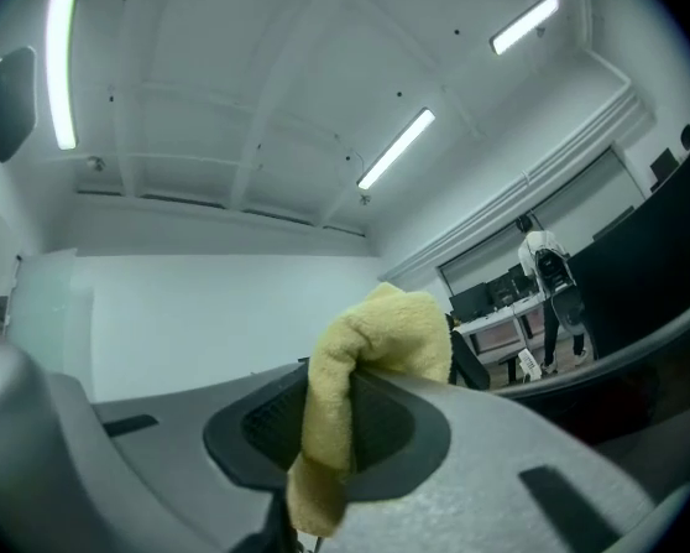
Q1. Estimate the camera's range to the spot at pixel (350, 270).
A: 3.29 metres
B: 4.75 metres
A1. A: 3.29 metres

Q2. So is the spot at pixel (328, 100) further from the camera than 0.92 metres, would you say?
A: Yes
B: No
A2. A: Yes

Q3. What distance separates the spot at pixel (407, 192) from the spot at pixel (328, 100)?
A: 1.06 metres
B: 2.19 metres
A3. B: 2.19 metres

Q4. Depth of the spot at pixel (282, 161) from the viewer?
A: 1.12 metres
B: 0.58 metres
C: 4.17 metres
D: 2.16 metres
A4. D: 2.16 metres

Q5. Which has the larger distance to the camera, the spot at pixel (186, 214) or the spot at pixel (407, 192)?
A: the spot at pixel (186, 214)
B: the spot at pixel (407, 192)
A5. B: the spot at pixel (407, 192)

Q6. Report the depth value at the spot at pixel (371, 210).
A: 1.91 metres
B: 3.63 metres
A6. B: 3.63 metres

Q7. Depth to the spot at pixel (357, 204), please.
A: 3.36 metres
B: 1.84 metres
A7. A: 3.36 metres

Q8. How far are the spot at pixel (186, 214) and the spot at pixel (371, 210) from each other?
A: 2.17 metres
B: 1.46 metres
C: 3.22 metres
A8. C: 3.22 metres

